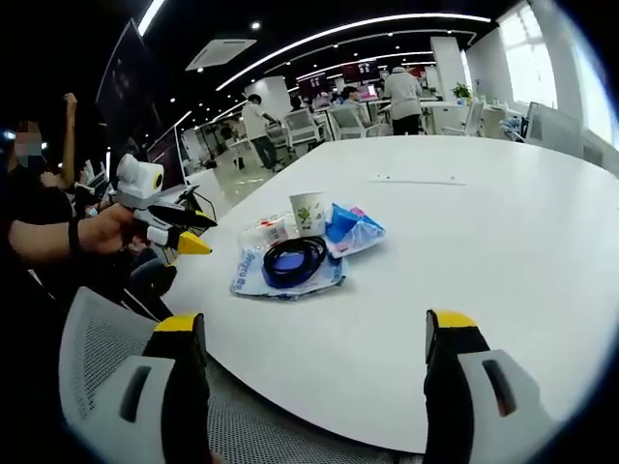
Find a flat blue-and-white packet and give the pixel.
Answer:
(259, 275)

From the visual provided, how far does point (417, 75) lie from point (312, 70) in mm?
2838

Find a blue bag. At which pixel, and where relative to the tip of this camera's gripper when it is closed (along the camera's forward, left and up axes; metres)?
(352,227), offset (0.212, -0.056, 0.056)

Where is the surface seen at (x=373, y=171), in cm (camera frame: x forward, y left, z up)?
(61.8, -19.6, 18.1)

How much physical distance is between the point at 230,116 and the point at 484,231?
20.254 ft

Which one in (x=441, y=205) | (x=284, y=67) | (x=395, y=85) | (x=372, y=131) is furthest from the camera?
(x=284, y=67)

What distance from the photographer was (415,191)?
1.500 ft

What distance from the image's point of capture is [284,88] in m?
4.863

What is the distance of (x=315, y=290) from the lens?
0.969 feet

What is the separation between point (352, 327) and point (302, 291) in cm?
9.6

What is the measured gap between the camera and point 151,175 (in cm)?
21.5

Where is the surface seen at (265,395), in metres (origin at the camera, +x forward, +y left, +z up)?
(0.179, 0.056, -0.201)

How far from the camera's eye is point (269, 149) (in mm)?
3425

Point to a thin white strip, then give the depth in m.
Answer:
[417,178], 0.509 m

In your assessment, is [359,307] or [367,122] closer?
[359,307]

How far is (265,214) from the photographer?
57.6 centimetres

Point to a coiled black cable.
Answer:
[294,257]

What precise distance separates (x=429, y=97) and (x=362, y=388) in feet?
19.348

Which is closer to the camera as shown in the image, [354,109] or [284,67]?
[354,109]

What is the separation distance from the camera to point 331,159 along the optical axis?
33.02 inches

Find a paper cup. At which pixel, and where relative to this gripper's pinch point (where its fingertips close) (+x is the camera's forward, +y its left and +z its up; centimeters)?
(309, 210), offset (24.1, 1.6, 8.8)

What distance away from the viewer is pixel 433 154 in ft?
2.072
